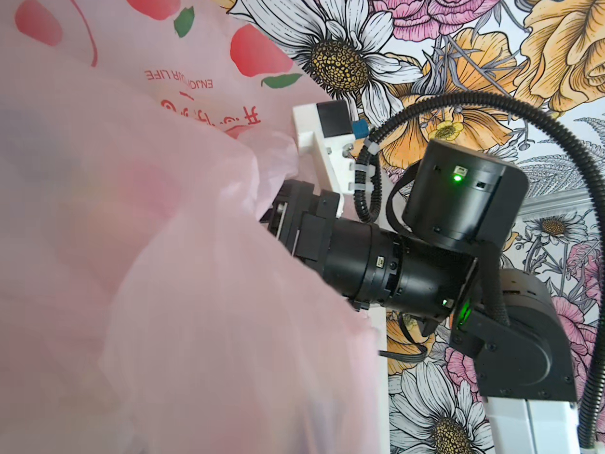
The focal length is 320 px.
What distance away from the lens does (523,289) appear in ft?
0.733

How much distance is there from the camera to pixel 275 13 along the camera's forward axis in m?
0.470

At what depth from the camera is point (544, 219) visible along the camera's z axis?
2.604ft

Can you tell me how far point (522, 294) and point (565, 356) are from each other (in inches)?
1.74

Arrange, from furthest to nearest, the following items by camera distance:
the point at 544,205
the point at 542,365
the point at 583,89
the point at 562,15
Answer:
the point at 544,205
the point at 583,89
the point at 562,15
the point at 542,365

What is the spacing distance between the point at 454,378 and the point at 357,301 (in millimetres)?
695

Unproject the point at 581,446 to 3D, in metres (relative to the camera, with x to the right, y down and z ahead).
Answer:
(0.199, 0.146, 0.216)

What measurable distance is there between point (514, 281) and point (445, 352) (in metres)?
0.669

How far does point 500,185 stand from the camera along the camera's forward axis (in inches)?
8.32

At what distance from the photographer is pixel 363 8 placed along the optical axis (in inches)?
17.80

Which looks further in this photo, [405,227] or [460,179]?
[405,227]

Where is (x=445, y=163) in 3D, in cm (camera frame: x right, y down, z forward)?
(9.9, -4.1, 21.9)

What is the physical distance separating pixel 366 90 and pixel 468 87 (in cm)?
17.4

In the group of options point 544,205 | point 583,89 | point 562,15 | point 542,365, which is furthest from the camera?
point 544,205

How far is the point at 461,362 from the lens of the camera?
780 mm

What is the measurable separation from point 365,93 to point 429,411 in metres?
0.710

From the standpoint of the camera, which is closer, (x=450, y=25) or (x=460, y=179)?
(x=460, y=179)

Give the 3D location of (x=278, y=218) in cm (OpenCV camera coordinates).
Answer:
(-1.5, -0.5, 21.8)

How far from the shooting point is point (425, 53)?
1.640ft

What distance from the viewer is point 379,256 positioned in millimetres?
233

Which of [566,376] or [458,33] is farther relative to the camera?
[458,33]

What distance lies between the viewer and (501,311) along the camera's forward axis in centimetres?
20.6
